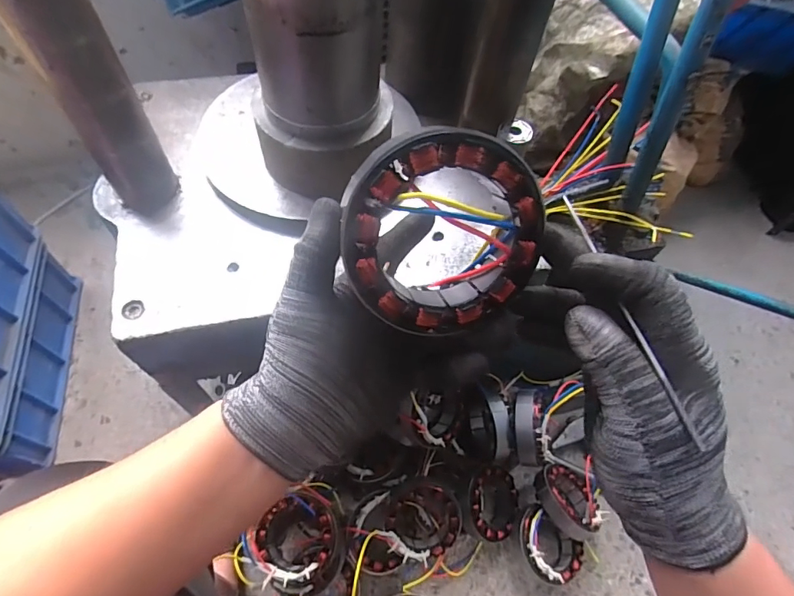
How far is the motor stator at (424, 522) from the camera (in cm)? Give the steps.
Endpoints: (426, 477), (426, 557)
Actual span ≈ 12.4 cm
Apparent span = 557 - 477 = 80 px
Focal length ≈ 460 px
Depth = focal length * actual span / apparent span = 460 * 12.4 / 80 = 71.3 cm
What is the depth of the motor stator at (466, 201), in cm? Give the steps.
Endpoints: (441, 126), (441, 336)
Actual span ≈ 12.1 cm
Apparent span = 336 - 126 = 210 px
Depth = focal length * actual span / apparent span = 460 * 12.1 / 210 = 26.5 cm
